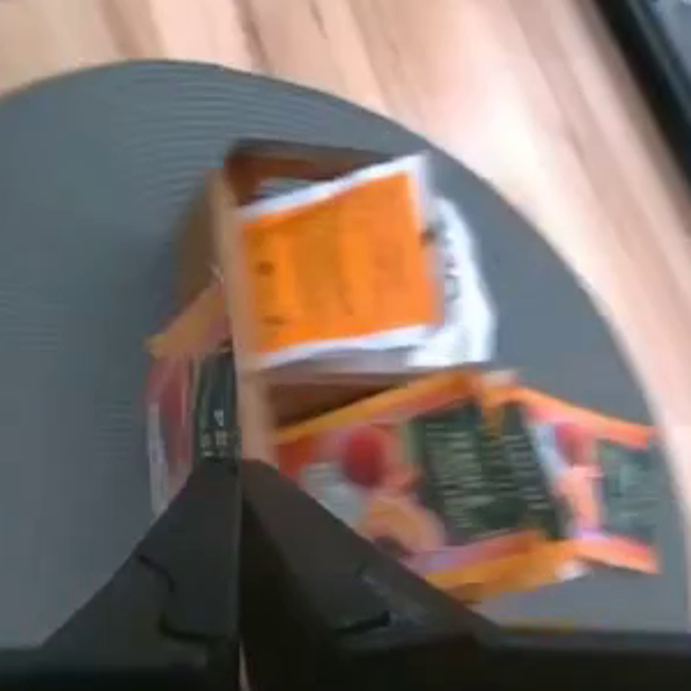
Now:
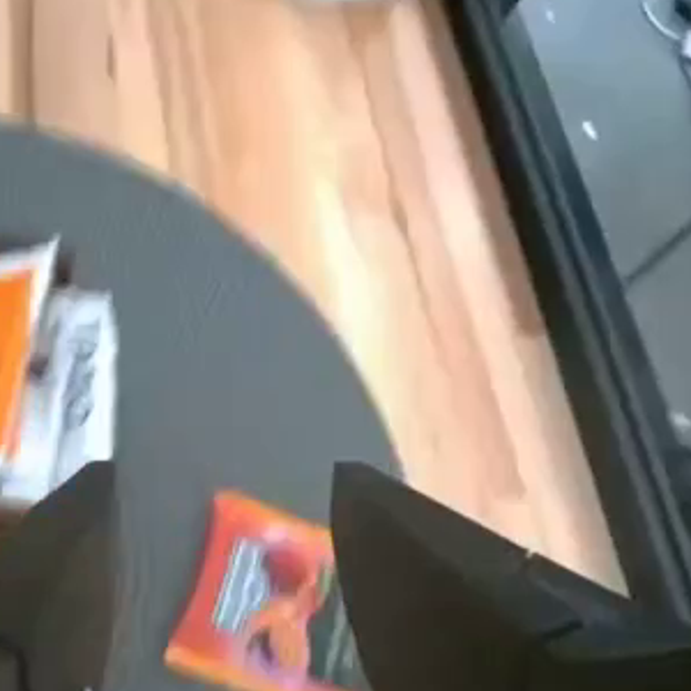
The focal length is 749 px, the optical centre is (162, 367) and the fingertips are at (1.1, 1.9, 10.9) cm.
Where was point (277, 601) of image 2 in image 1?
[570, 471]
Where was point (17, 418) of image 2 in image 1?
[436, 296]
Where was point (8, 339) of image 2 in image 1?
[402, 234]
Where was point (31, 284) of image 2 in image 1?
[407, 188]
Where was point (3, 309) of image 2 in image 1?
[386, 211]
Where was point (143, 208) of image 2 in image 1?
[379, 142]
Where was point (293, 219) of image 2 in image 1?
[490, 145]
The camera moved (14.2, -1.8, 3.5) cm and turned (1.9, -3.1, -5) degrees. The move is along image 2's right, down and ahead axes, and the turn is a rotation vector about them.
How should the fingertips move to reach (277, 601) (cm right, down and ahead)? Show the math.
Match in image 1: (570, 471)
Lens distortion: small
Corrected for the turn = (570, 471) rotated by (-1.9, 3.1, 5) degrees = (615, 539)
Disparity in x = 615 - 277 = 338 px
Pixels from centre = 615 - 162 = 453 px
Depth = (focal length · move right - pixels from centre · move ahead) / disparity = (749 · 14.2 - 453 · 3.5) / 338 = (10635.8 - 1585.5) / 338 = 9050.3 / 338 = 26.8 cm
Right of the camera = (x - centre x) · depth / focal length = (277 - 162) · 26.8 / 749 = 4.1 cm
Down from the camera = (y - centre y) · depth / focal length = (601 - 367) · 26.8 / 749 = 8.4 cm
Offset = (right, down, depth) - fingertips = (4.1, 8.4, 26.8) - (1.1, 1.9, 10.9) = (3.0, 6.5, 15.9) cm
Between the fingers? no
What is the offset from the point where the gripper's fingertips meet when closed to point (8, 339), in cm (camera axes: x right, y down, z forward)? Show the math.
Match in image 1: (402, 234)
Lens distortion: small
Corrected for the turn = (402, 234) rotated by (-1.9, 3.1, 5) degrees = (456, 281)
Disparity in x = 456 - 8 = 448 px
Pixels from centre = 456 - 162 = 294 px
Depth = (focal length · move right - pixels from centre · move ahead) / disparity = (749 · 14.2 - 294 · 3.5) / 448 = (10635.8 - 1029) / 448 = 9606.8 / 448 = 21.4 cm
Right of the camera = (x - centre x) · depth / focal length = (8 - 162) · 21.4 / 749 = -4.4 cm
Down from the camera = (y - centre y) · depth / focal length = (339 - 367) · 21.4 / 749 = -0.8 cm
Offset = (right, down, depth) - fingertips = (-4.4, -0.8, 21.4) - (1.1, 1.9, 10.9) = (-5.5, -2.7, 10.5) cm
Between the fingers? no
